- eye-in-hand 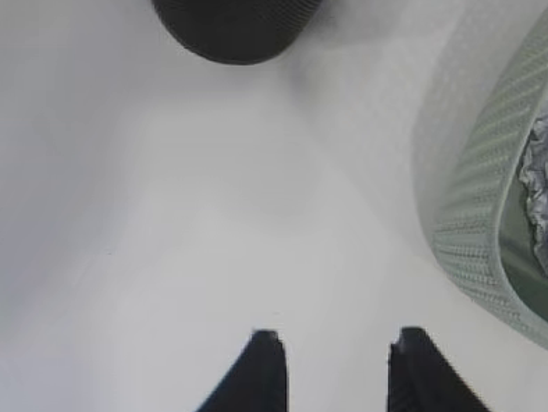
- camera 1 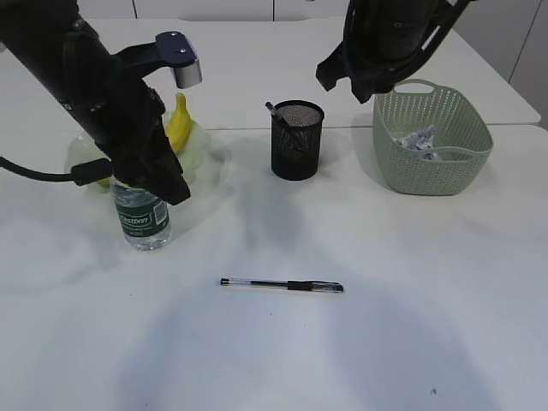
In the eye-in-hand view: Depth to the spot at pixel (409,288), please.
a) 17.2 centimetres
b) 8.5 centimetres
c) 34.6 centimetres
c) 34.6 centimetres

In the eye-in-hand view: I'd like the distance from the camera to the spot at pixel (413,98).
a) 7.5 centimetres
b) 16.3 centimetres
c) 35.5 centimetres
c) 35.5 centimetres

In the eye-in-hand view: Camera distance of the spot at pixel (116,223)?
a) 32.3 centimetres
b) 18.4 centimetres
a) 32.3 centimetres

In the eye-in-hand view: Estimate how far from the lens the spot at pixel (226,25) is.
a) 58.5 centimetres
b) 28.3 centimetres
b) 28.3 centimetres

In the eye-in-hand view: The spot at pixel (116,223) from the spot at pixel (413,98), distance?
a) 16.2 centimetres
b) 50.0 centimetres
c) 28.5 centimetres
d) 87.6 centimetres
a) 16.2 centimetres

